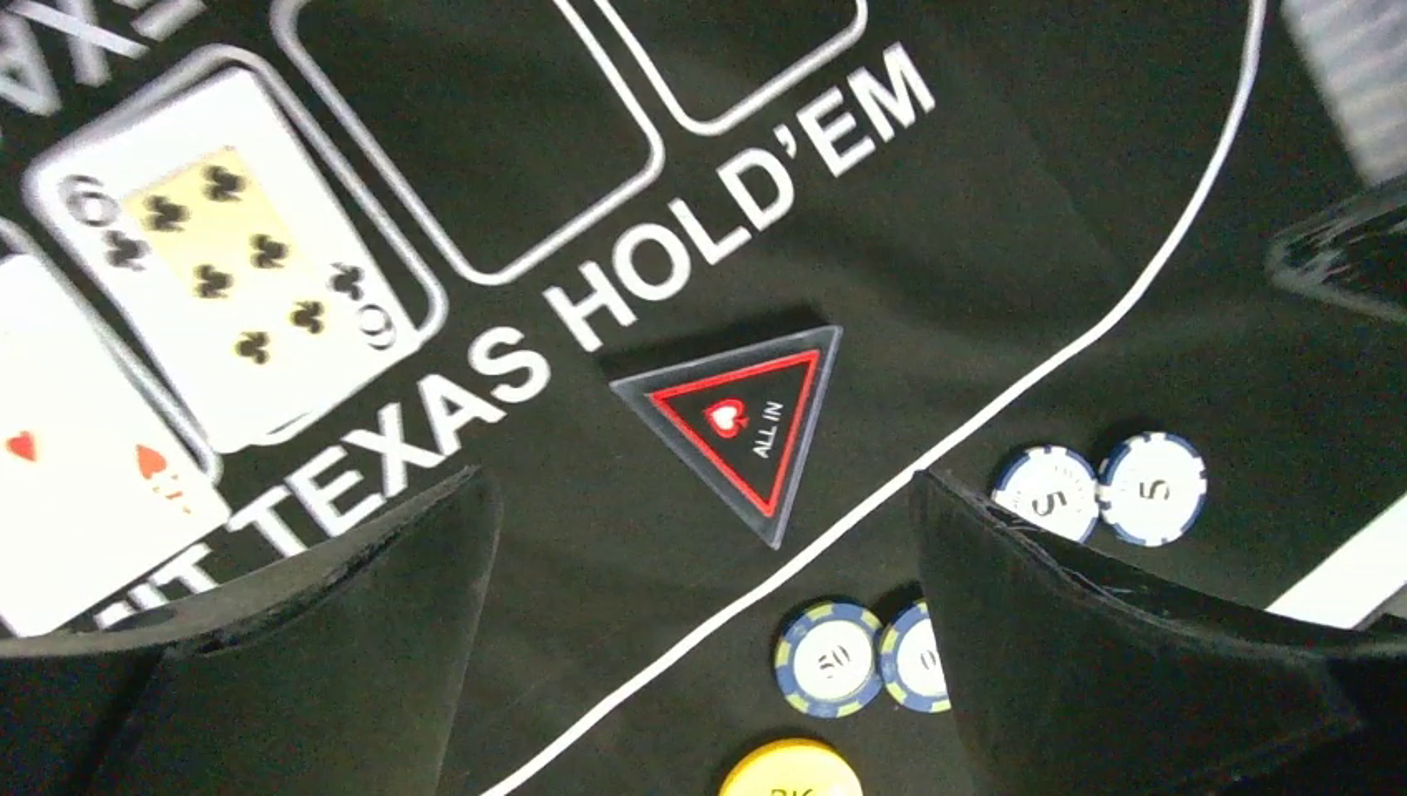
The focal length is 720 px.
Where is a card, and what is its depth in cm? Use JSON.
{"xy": [183, 194], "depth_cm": 19.4}
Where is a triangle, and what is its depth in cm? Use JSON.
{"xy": [730, 405], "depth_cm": 21.6}
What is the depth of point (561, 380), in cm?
21.6
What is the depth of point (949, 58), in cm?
22.7
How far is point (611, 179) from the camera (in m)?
0.213
